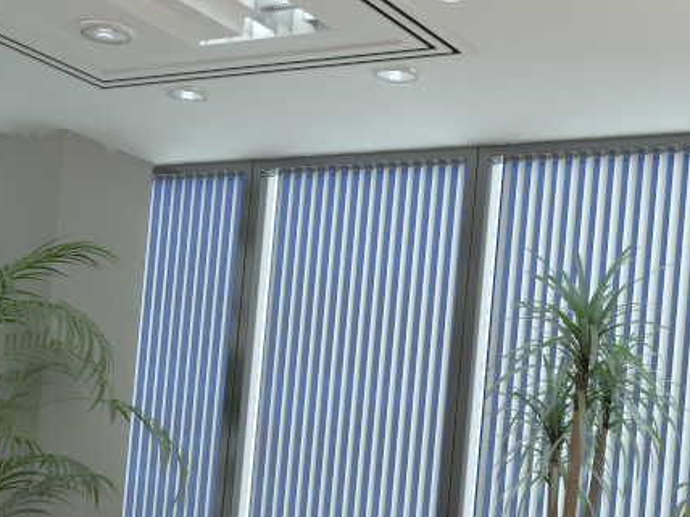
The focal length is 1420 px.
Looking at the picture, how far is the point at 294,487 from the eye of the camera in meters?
8.36

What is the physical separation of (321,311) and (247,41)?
234cm

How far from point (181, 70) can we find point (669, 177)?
2.56 m

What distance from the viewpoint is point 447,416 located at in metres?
7.75

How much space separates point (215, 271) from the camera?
8.98 meters

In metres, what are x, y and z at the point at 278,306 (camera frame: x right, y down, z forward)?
(-0.40, 0.30, 8.67)

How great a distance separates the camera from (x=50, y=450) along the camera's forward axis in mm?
8250

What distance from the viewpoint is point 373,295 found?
8307mm

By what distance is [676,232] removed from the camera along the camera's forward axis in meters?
7.36

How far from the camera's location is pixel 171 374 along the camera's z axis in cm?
901

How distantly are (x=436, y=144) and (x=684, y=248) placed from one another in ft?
4.99

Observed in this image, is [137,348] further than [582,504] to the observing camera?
Yes

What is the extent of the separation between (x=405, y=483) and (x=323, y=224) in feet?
5.39

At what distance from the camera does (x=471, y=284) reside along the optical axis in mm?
7831

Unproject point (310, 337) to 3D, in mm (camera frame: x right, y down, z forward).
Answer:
(-206, 472, 8507)

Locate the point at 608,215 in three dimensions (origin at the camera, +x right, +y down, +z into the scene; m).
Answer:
(1.40, -0.23, 7.66)

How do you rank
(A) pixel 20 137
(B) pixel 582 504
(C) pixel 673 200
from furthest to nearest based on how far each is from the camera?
(A) pixel 20 137
(C) pixel 673 200
(B) pixel 582 504

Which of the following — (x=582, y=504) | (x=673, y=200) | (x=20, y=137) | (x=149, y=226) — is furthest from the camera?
(x=149, y=226)

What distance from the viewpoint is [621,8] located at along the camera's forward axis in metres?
5.76

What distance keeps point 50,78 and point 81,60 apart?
414 mm

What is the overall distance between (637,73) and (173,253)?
3.67 meters

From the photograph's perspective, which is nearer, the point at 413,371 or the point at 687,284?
the point at 687,284

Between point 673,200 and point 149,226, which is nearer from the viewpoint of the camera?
point 673,200
